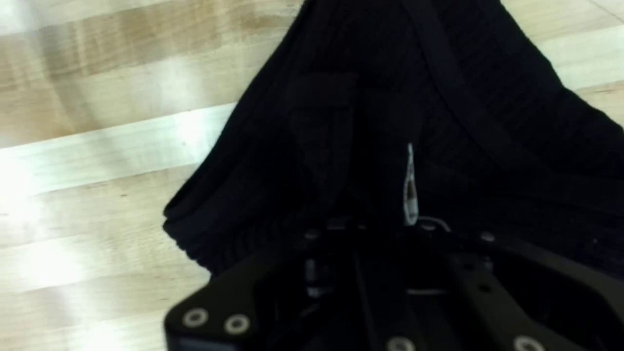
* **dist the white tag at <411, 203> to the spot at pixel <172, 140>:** 0.126 meters
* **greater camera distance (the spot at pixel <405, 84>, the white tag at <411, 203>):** the spot at pixel <405, 84>
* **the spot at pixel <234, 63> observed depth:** 0.179 meters
